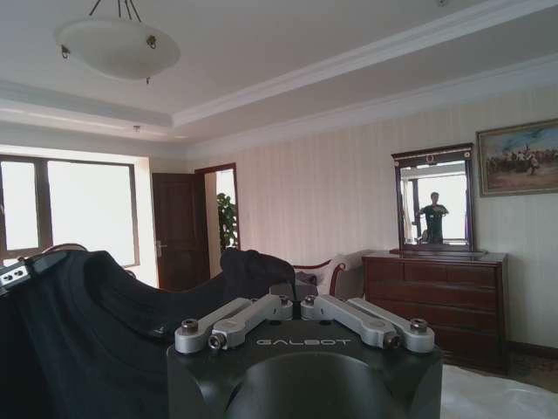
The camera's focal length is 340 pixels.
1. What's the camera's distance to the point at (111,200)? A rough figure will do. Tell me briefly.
Roughly 17 ft from the viewpoint.
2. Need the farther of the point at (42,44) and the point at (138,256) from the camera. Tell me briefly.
The point at (138,256) is farther.
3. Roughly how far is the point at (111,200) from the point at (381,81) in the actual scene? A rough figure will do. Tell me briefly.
Estimated: 13 ft.
